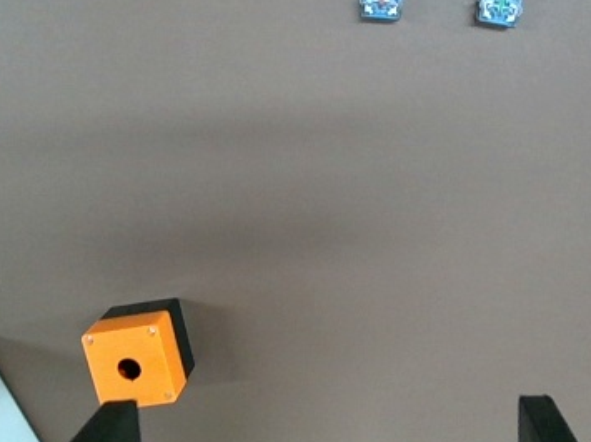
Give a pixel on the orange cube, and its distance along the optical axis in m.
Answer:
(137, 356), 0.605 m

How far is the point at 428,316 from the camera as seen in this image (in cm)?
63.0

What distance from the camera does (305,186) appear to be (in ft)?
1.993

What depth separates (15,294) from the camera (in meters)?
0.678

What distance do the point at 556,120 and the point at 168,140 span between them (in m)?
0.358

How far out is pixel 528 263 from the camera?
0.601 meters

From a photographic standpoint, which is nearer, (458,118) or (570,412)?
(458,118)

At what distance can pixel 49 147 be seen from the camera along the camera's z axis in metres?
0.629

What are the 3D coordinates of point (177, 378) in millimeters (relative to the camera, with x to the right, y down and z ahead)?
(-107, 145, 624)

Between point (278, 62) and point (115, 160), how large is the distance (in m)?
0.181

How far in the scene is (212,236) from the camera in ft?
2.081

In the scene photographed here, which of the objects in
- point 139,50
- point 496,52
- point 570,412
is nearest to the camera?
point 496,52

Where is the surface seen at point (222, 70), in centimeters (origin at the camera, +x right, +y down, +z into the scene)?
(-6.5, -13.7, 58.7)

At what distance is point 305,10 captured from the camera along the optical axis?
562 millimetres

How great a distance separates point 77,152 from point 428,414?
431 mm

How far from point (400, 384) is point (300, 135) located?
0.272 metres

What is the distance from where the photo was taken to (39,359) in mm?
696
